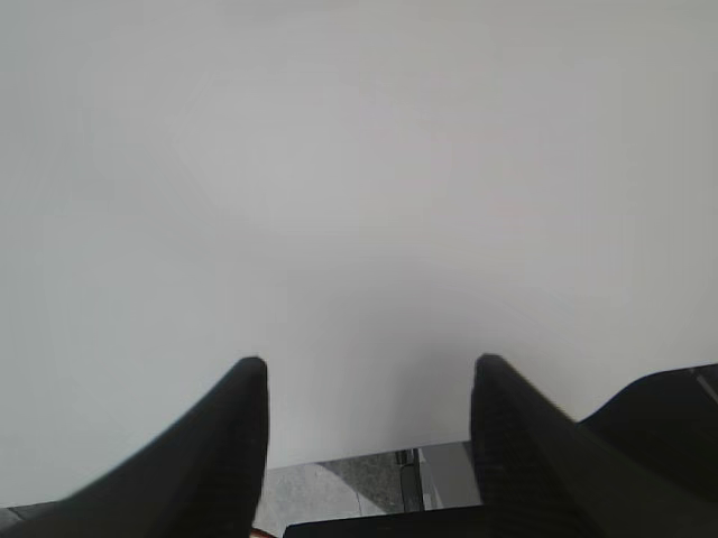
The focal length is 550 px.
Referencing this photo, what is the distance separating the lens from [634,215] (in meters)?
0.331

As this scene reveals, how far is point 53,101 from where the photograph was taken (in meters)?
0.344

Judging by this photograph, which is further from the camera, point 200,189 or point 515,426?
point 200,189

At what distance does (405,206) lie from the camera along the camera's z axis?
337mm

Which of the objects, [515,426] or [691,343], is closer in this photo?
[515,426]

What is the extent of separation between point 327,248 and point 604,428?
0.652ft

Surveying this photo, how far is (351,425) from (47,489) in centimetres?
19.3

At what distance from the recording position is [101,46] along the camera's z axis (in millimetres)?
342

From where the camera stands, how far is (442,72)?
33.5 cm

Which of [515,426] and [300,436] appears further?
[300,436]

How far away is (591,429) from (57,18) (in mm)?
411

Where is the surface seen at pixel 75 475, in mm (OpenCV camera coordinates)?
(-175, 138, 343)

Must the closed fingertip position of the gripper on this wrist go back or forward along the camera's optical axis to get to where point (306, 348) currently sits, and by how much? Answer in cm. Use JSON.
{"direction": "forward", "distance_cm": 21.7}

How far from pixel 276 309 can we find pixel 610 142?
0.225m

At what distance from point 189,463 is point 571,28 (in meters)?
0.336

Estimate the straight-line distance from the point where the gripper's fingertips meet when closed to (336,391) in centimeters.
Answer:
22.3

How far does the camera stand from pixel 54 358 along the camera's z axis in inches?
13.57

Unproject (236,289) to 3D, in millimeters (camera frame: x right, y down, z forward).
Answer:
(-76, 24, 340)

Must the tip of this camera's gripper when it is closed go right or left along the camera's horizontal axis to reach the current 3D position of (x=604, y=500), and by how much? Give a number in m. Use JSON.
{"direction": "right", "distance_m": 0.028}

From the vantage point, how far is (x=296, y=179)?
1.112 feet

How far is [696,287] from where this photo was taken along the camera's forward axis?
33.0 centimetres

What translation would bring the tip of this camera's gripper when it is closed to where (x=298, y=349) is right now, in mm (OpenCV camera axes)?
(-39, 28, 217)

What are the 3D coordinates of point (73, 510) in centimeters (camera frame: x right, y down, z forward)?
(-3.4, 3.1, 6.6)

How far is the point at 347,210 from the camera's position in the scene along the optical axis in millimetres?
338

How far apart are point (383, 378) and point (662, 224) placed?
0.190 meters
